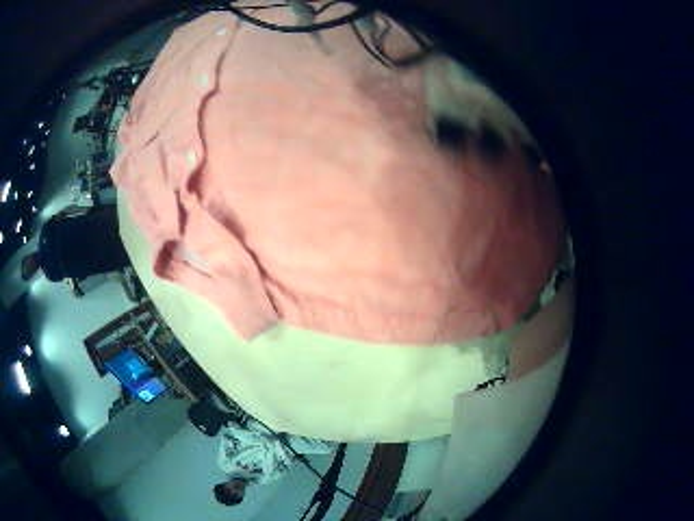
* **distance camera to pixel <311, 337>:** 12.4 cm
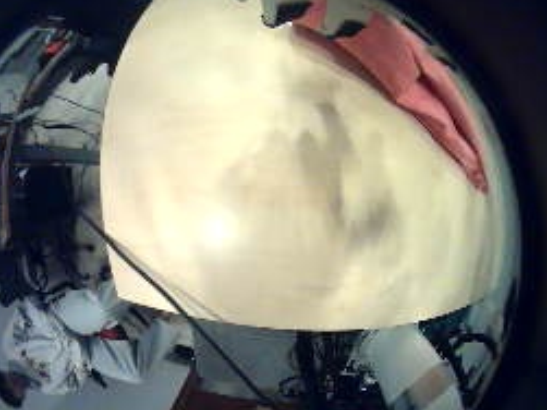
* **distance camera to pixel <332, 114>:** 14.7 cm
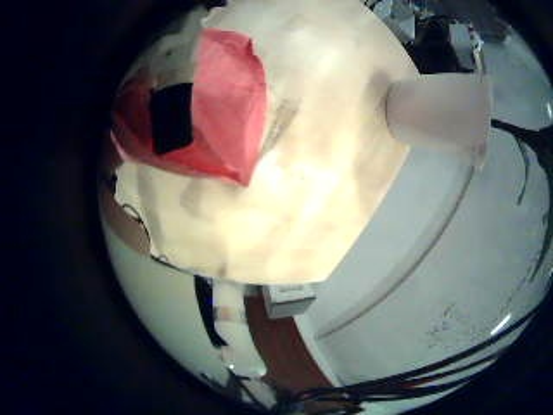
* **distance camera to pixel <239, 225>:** 20.7 cm
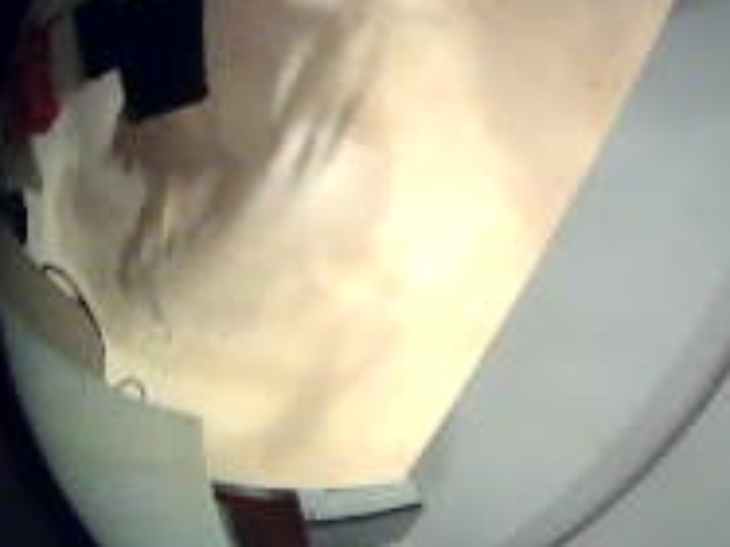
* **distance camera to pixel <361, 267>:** 16.8 cm
